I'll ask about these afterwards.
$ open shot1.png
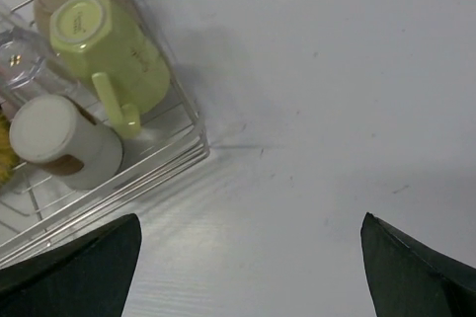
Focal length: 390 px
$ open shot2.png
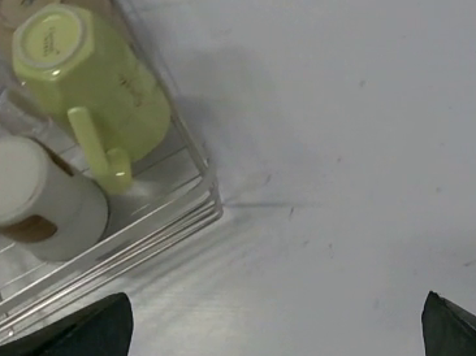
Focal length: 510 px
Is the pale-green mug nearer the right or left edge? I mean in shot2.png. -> left
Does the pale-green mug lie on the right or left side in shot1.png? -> left
